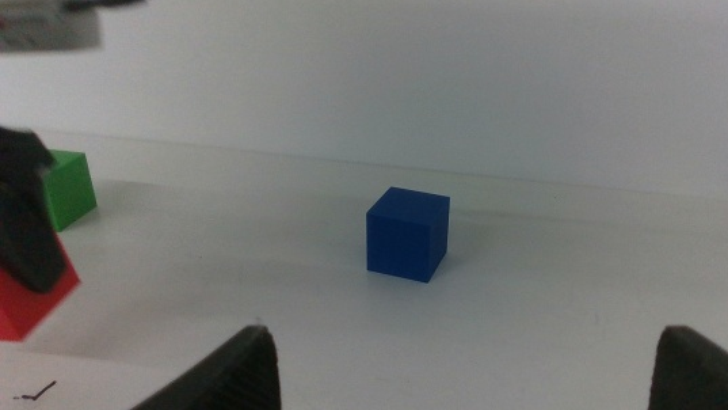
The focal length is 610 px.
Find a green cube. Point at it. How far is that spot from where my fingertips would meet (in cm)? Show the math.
Where the fingertips would meet: pixel (462, 377), depth ~ 11.9 cm
Green cube: pixel (64, 188), depth ~ 50.8 cm
Forward = object depth - fingertip depth = 50.8 - 11.9 = 38.9 cm
Right of the fingertips ~ -30.5 cm
Down from the fingertips ~ -5.2 cm
Total distance = sqrt(forward**2 + right**2 + down**2) = sqrt(38.9**2 + (-30.5)**2 + (-5.2)**2) = 49.7 cm
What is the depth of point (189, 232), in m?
0.516
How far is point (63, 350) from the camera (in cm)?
37.7
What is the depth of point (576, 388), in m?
0.366
